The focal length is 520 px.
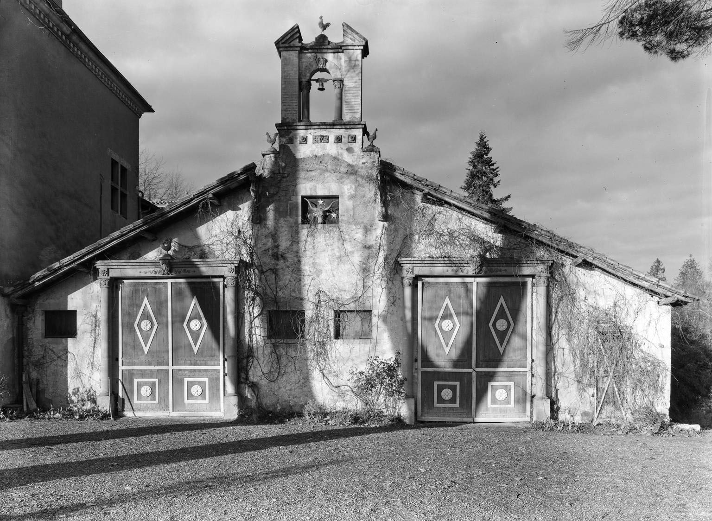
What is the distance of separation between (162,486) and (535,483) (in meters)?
4.49

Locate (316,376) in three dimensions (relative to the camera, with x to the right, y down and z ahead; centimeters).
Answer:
(-82, 238, 1069)

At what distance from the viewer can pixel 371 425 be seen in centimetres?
1018

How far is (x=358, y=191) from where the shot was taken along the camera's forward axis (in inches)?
430

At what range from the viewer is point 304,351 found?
1074 cm

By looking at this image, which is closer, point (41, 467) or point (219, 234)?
point (41, 467)

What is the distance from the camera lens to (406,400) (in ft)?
34.4

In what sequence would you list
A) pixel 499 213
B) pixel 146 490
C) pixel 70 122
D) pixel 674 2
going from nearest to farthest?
pixel 146 490
pixel 674 2
pixel 499 213
pixel 70 122

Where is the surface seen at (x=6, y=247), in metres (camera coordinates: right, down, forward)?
(-7.32, -0.27, 10.86)

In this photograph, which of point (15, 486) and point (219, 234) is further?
point (219, 234)

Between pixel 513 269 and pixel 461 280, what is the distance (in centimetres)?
107

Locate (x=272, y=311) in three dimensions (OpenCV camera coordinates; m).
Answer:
(-1.76, 1.07, 10.92)

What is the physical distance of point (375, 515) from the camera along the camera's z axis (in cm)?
518

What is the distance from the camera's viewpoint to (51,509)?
5.30 metres

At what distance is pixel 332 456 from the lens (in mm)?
7566

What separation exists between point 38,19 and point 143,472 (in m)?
10.8

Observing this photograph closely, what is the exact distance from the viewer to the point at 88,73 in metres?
14.2

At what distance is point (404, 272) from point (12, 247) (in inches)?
328

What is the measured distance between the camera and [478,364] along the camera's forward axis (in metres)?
10.6

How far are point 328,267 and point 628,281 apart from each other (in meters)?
6.02

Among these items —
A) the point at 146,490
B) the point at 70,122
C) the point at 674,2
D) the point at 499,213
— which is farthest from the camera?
the point at 70,122

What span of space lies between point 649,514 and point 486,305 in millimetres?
5536
